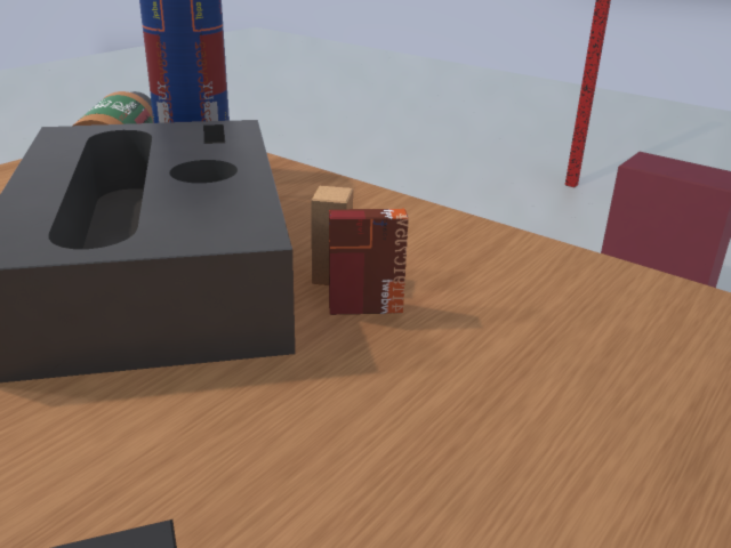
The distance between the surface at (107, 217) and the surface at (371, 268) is 0.175 metres.
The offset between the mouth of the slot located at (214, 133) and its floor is 0.011 metres.
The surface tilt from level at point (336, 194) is 1 degree.
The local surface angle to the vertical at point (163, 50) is 0 degrees.
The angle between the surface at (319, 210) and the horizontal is 90 degrees.
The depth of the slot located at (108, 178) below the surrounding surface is 0.039 metres.
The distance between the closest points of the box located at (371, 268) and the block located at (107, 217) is 0.021 metres.
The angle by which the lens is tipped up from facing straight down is 62 degrees.
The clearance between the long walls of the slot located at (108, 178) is 0.038 metres.
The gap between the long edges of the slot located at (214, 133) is 0.013 metres.
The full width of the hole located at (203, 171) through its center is 0.036 metres.
